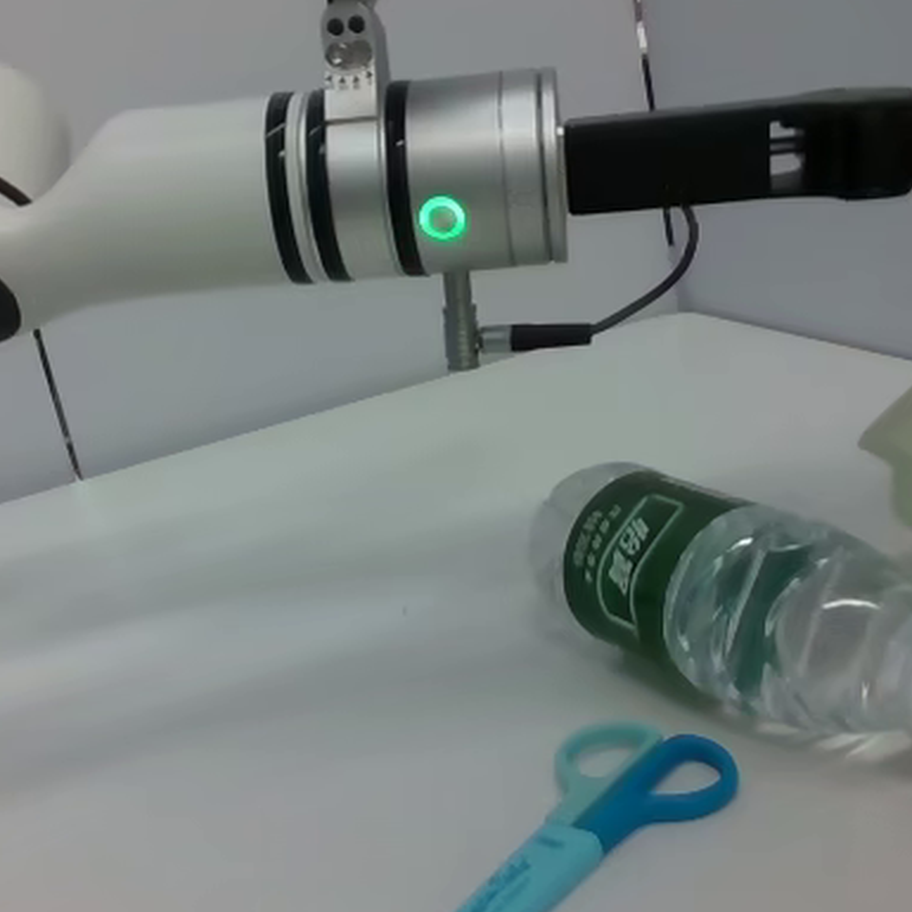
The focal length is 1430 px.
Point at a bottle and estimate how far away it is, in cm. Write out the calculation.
Location: (773, 609)
Opposite edges: (753, 719), (815, 522)
Size in pixels = √((815 − 753)² + (719 − 522)²) = 207 px
Physical size ≈ 5.9 cm
Distance from the camera = focal length × physical size / size in pixels = 1430 × 5.9 / 207 = 40.8 cm
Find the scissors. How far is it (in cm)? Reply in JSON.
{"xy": [598, 811], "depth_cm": 38.4}
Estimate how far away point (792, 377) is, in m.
0.753
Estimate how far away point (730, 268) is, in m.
0.870
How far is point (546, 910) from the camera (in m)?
0.357
